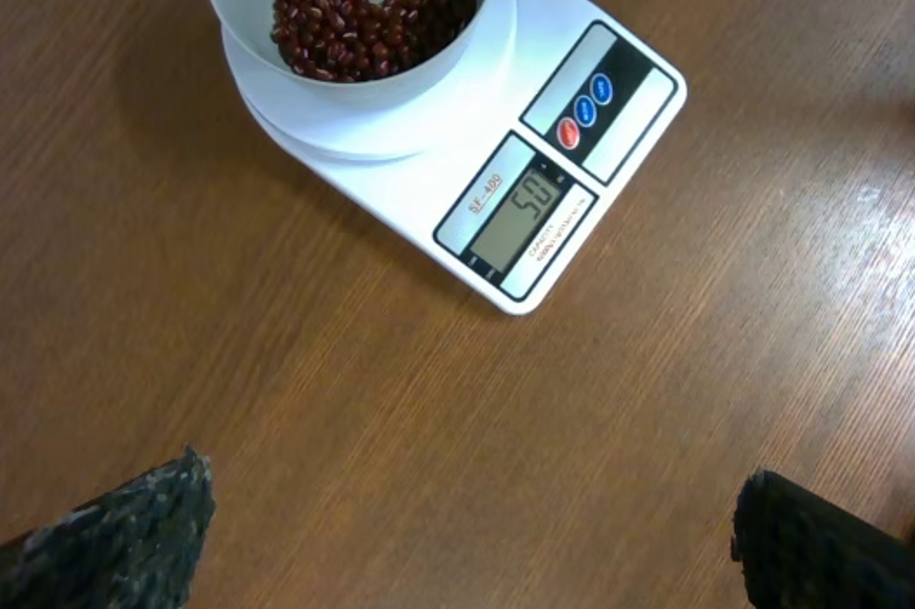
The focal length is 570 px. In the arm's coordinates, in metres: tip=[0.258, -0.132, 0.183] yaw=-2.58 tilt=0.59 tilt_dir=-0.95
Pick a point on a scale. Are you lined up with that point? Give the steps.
Scale: at (491, 166)
Where the gripper would land: (496, 412)
Error right in the picture ~ -0.002 m
Error up in the picture ~ 0.122 m
Picture right, in the arm's axes = (cos(yaw), sin(yaw)) = (cos(-2.58), sin(-2.58)) = (-0.846, -0.533)
Picture up, in the arm's axes = (-sin(yaw), cos(yaw)) = (0.533, -0.846)
Move = error right * picture right + error up * picture up = -0.002 * (-0.846, -0.533) + 0.122 * (0.533, -0.846) = (0.067, -0.102) m
Target = tip + move = (0.258, -0.132) + (0.067, -0.102) = (0.325, -0.234) m
Length of the move = sqrt(0.067**2 + (-0.102)**2) = 0.122 m
Lined up (within 0.02 m)? 0.122 >= 0.02, so no
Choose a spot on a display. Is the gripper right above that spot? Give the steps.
Display: at (534, 199)
Where the gripper would land: (496, 412)
Error right in the picture ~ 0.019 m
Error up in the picture ~ 0.106 m
Picture right, in the arm's axes = (cos(yaw), sin(yaw)) = (cos(-2.58), sin(-2.58)) = (-0.846, -0.533)
Picture up, in the arm's axes = (-sin(yaw), cos(yaw)) = (0.533, -0.846)
Move = error right * picture right + error up * picture up = 0.019 * (-0.846, -0.533) + 0.106 * (0.533, -0.846) = (0.040, -0.100) m
Target = tip + move = (0.258, -0.132) + (0.040, -0.100) = (0.298, -0.232) m
Length of the move = sqrt(0.040**2 + (-0.100)**2) = 0.108 m
Lined up (within 0.02 m)? 0.108 >= 0.02, so no
